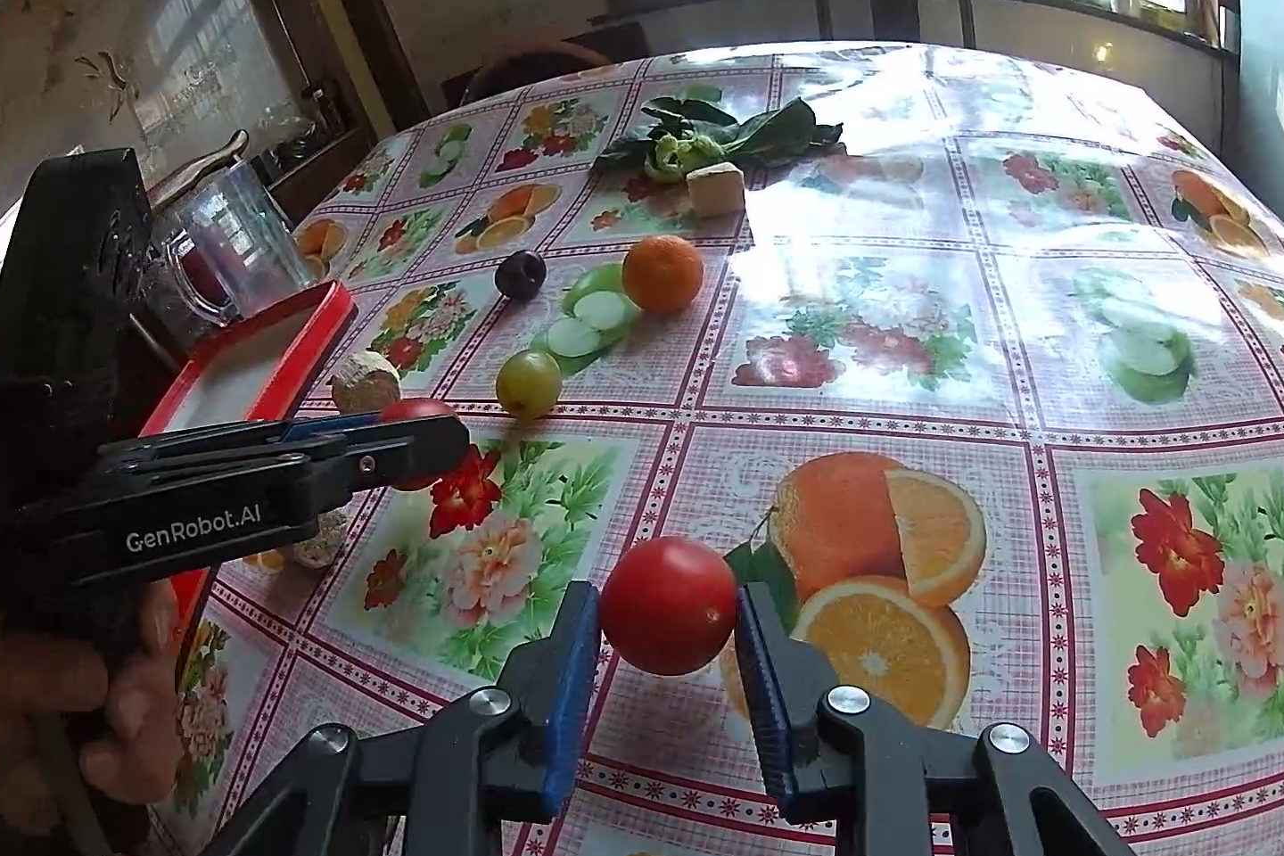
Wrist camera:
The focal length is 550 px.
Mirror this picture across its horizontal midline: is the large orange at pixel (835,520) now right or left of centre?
right
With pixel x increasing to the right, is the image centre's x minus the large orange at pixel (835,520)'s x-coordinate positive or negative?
negative
